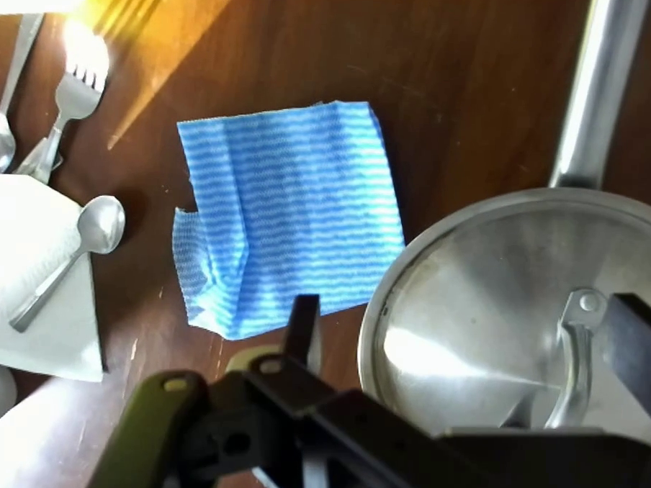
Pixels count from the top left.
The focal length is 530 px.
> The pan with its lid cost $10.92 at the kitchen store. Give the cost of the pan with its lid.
$10.92
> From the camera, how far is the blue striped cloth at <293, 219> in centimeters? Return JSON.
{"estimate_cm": 35.2}
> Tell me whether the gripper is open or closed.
The gripper is open.
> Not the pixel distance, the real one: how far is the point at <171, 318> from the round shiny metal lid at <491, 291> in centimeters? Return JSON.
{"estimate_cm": 25.0}
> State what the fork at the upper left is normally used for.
It is used for picking up and eating food.
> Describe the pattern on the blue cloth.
Wavy blue and lighter stripes
